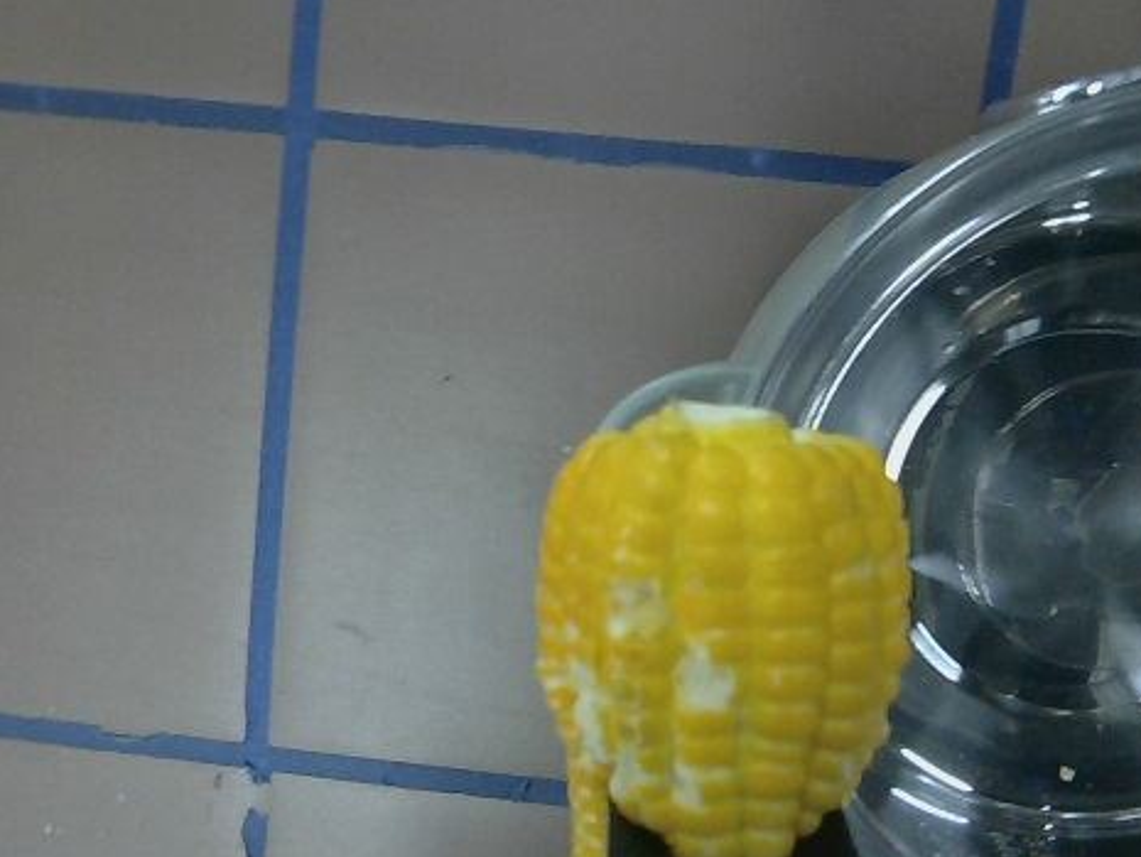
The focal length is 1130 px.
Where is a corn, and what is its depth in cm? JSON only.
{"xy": [720, 561], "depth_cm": 13.7}
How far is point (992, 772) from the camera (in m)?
0.356
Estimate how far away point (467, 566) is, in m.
0.422
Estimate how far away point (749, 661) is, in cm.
13.7
